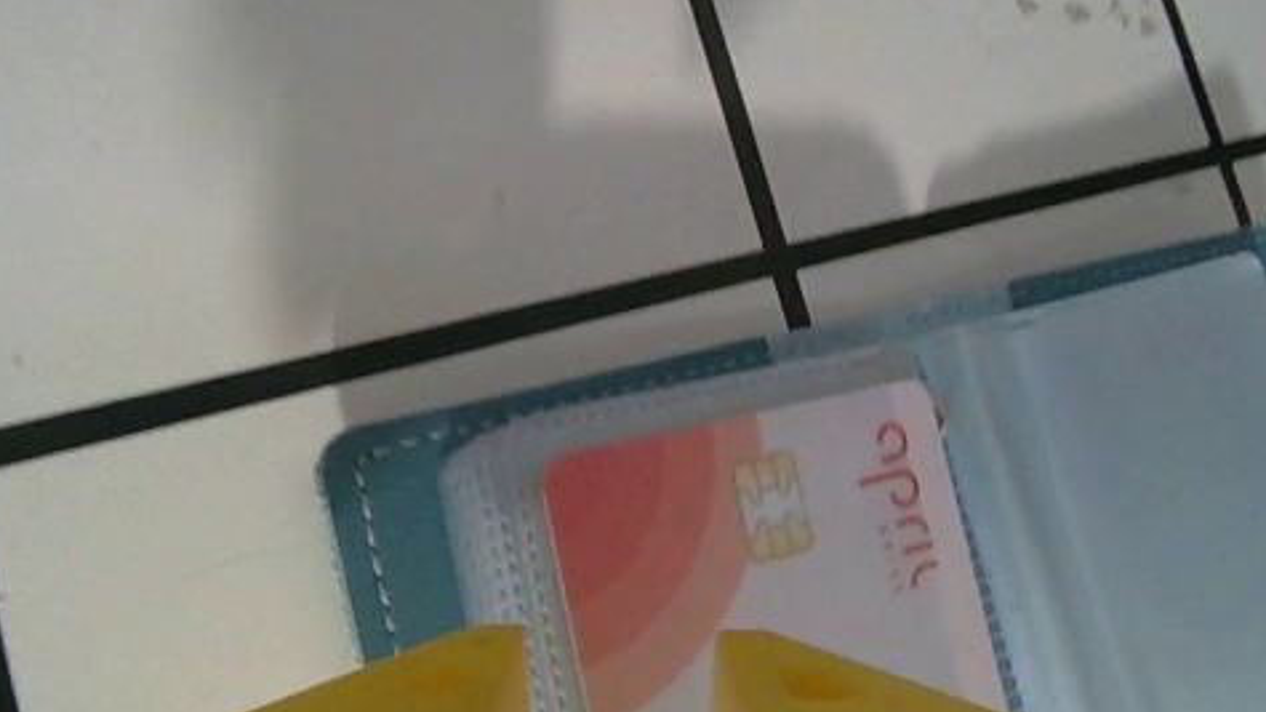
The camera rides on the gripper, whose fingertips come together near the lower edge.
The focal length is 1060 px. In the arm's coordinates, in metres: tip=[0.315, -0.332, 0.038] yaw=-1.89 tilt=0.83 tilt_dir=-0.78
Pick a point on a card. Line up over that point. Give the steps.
Card: pixel (806, 518)
Spot straight below the gripper: (554, 668)
Offset right in the picture ≈ 0.031 m
Offset up in the picture ≈ 0.015 m
Picture right, in the arm's axes = (cos(yaw), sin(yaw)) = (cos(-1.89), sin(-1.89)) = (-0.314, -0.949)
Picture up, in the arm's axes = (-sin(yaw), cos(yaw)) = (0.949, -0.314)
Move = offset right × picture right + offset up × picture up = 0.031 × (-0.314, -0.949) + 0.015 × (0.949, -0.314) = (0.005, -0.034) m
Target = tip + move = (0.315, -0.332) + (0.005, -0.034) = (0.320, -0.366) m
Distance to move = √(0.005² + (-0.034)²) = 0.034 m
Lined up to begin with (within 0.02 m)? 0.034 ≥ 0.02, so no
